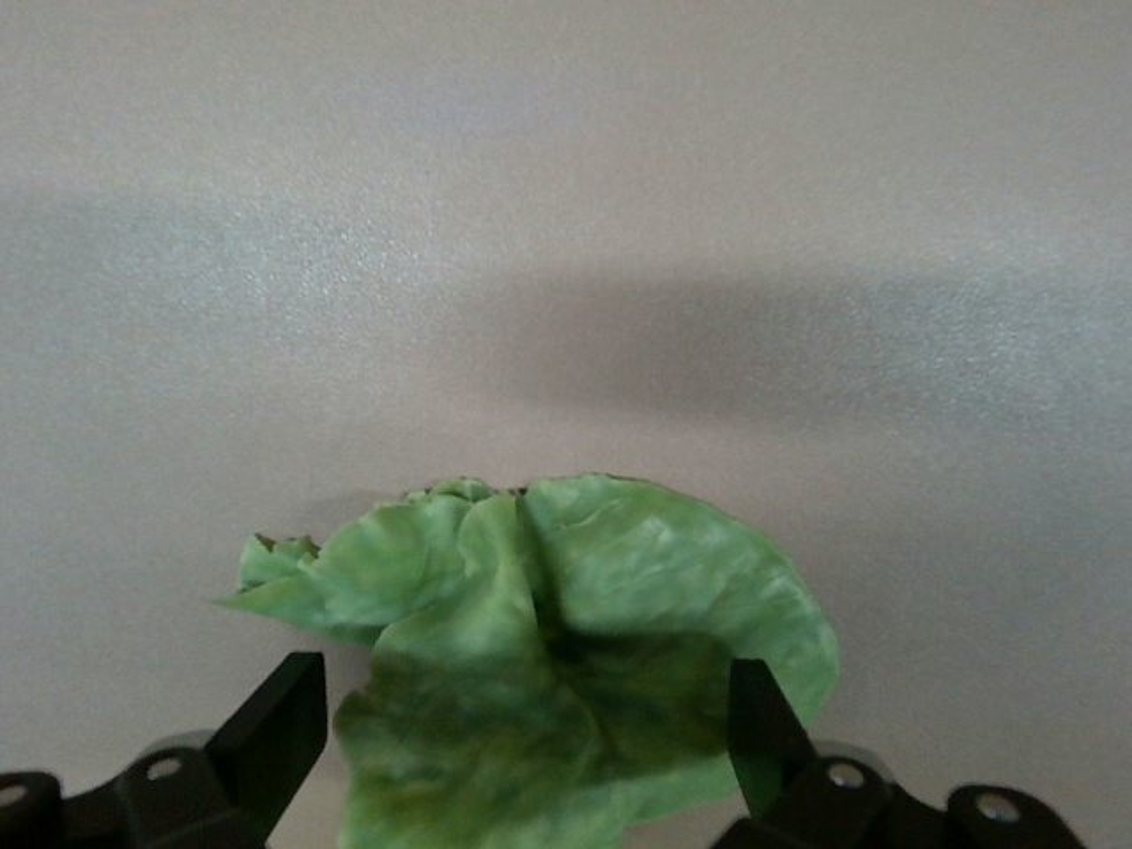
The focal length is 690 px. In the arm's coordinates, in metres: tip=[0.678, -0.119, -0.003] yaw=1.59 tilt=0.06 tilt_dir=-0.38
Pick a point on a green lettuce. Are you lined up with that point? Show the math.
Green lettuce: at (556, 627)
Where the gripper would land: (528, 691)
Error right in the image ≈ 0.008 m
Error up in the image ≈ 0.022 m
Image right, in the arm's axes = (cos(yaw), sin(yaw)) = (cos(1.59), sin(1.59)) = (-0.019, 1.000)
Image up, in the arm's axes = (-sin(yaw), cos(yaw)) = (-1.000, -0.019)
Move = error right × image right + error up × image up = 0.008 × (-0.019, 1.000) + 0.022 × (-1.000, -0.019) = (-0.022, 0.008) m
New position = tip + move = (0.678, -0.119) + (-0.022, 0.008) = (0.656, -0.111) m
Distance to move = √((-0.022)² + 0.008²) = 0.023 m
Lined up (within 0.02 m)? 0.023 ≥ 0.02, so no
